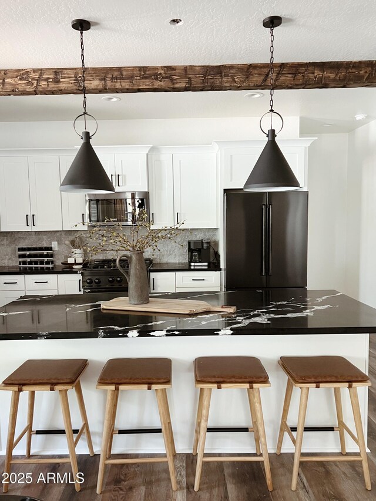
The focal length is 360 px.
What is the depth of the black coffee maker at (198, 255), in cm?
453.5
